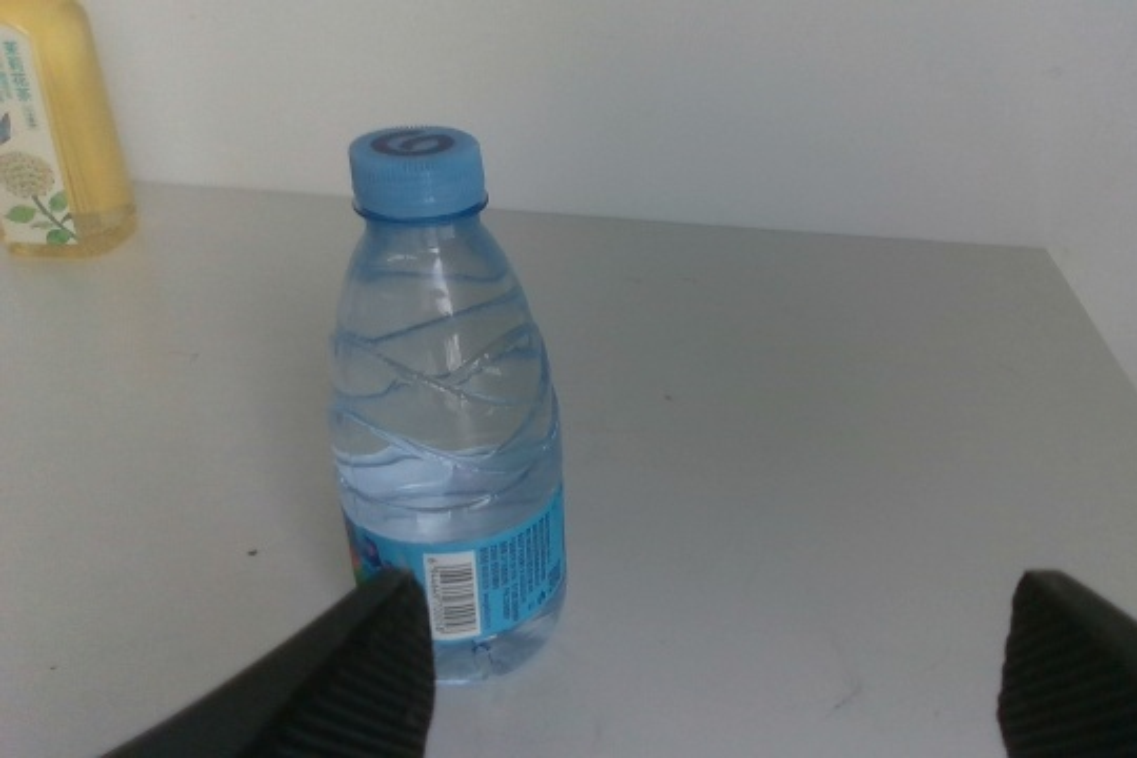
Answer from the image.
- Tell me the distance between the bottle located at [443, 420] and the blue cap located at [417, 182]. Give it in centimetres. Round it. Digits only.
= 6
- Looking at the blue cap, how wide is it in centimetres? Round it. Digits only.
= 3
